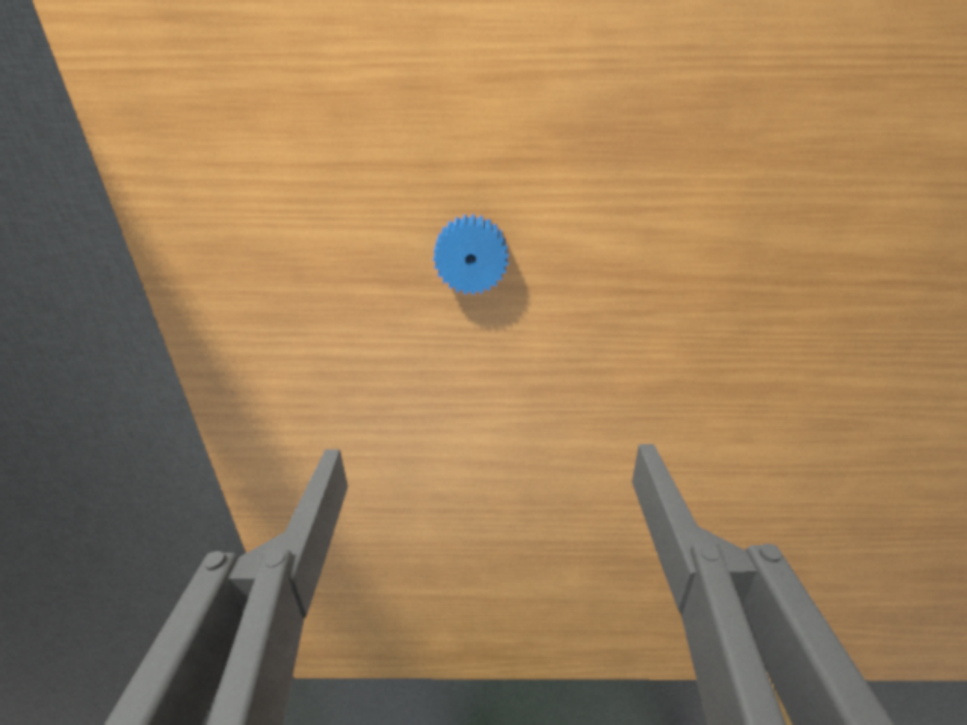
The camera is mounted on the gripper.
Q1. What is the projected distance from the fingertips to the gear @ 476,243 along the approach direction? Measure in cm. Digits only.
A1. 20.5

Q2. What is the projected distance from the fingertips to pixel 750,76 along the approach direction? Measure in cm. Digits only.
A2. 22.4

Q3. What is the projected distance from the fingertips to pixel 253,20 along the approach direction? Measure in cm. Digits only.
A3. 22.5

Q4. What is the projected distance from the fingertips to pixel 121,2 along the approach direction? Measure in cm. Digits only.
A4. 22.6

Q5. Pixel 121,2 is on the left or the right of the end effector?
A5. left

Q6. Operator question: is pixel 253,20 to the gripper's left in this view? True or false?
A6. True.

